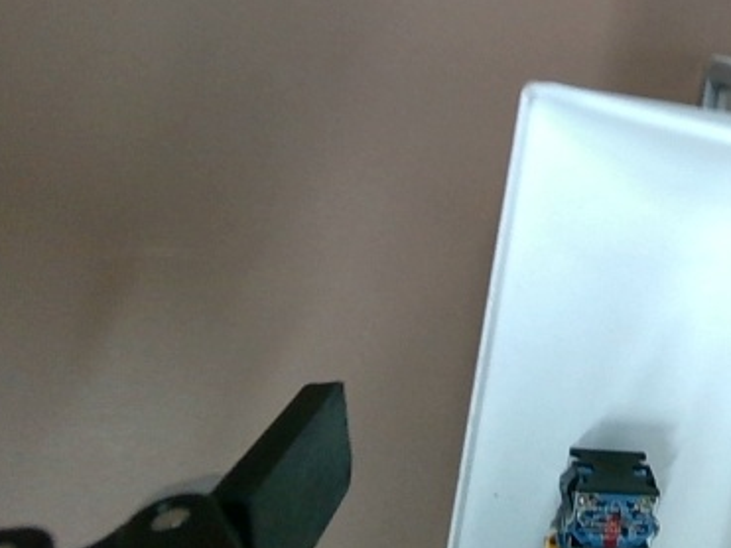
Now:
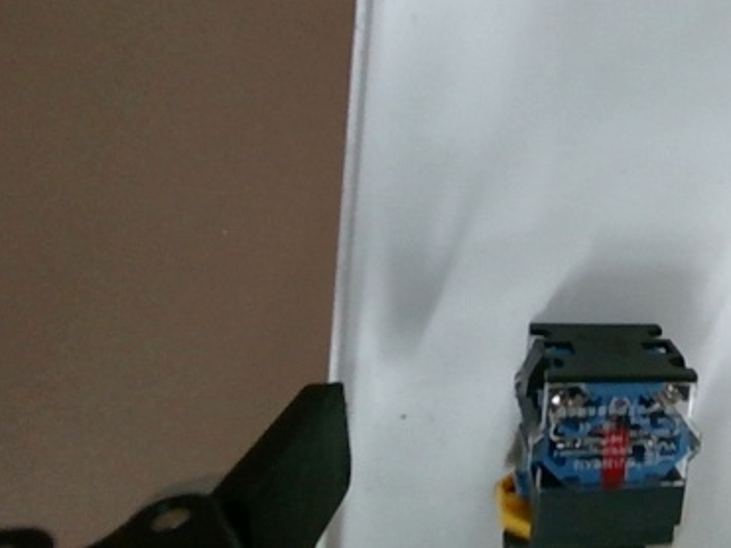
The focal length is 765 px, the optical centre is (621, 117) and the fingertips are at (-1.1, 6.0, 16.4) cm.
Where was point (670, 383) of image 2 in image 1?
[645, 495]
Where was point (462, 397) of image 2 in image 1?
[530, 486]
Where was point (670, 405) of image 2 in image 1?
[644, 507]
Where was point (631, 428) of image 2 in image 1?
[621, 519]
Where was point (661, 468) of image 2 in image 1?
[637, 541]
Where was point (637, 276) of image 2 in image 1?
[635, 425]
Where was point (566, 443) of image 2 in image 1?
[586, 524]
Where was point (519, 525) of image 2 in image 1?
out of view
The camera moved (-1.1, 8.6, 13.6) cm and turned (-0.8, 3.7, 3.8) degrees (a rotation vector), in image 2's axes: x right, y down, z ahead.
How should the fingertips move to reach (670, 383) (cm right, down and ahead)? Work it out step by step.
Match in image 1: (645, 495)
Lens distortion: small
Without the rotation = (645, 495) rotated by (0.8, -3.7, -3.8) degrees = (620, 481)
Shift in y = 481 - 383 = 98 px
Pixels from centre = 481 - 117 = 364 px
Depth = (focal length * move down - pixels from centre * move ahead) / shift = (765 * 8.6 - 364 * 13.6) / 98 = (6579 - 4950.4) / 98 = 1628.6 / 98 = 16.6 cm
Right of the camera = (x - centre x) * depth / focal length = (670 - 621) * 16.6 / 765 = 1.1 cm
Down from the camera = (y - centre y) * depth / focal length = (383 - 117) * 16.6 / 765 = 5.8 cm
From the fingertips = (right, down, depth) - fingertips = (1.1, 5.8, 16.6) - (-1.1, 6.0, 16.4) = (2.2, -0.2, 0.2) cm
Between the fingers? maybe
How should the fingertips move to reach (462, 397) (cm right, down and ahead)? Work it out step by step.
Match in image 1: (530, 486)
Lens distortion: small
Without the rotation = (530, 486) rotated by (0.8, -3.7, -3.8) degrees = (505, 483)
Shift in y = 483 - 397 = 86 px
Pixels from centre = 483 - 117 = 366 px
Depth = (focal length * move down - pixels from centre * move ahead) / shift = (765 * 8.6 - 366 * 13.6) / 86 = (6579 - 4977.6) / 86 = 1601.4 / 86 = 18.6 cm
Right of the camera = (x - centre x) * depth / focal length = (462 - 621) * 18.6 / 765 = -3.9 cm
Down from the camera = (y - centre y) * depth / focal length = (397 - 117) * 18.6 / 765 = 6.8 cm
From the fingertips = (right, down, depth) - fingertips = (-3.9, 6.8, 18.6) - (-1.1, 6.0, 16.4) = (-2.8, 0.8, 2.2) cm
Between the fingers? no
